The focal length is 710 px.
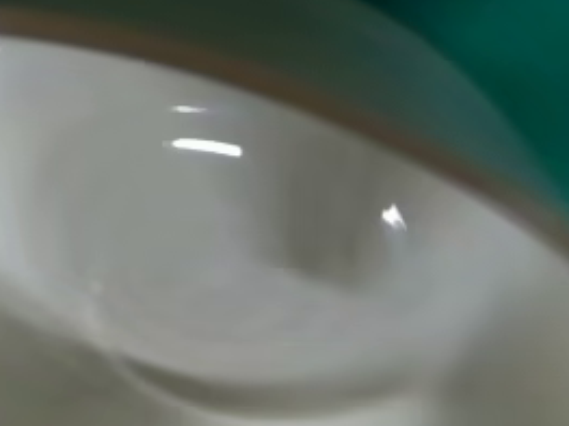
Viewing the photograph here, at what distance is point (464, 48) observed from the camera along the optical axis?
0.083 m

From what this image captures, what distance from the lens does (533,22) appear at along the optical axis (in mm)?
79

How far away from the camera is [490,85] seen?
85mm

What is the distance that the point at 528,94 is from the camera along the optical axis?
0.278 feet

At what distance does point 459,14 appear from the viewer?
0.080 m

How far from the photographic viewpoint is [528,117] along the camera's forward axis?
8.7 centimetres

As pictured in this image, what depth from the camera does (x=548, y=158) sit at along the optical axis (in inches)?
3.52
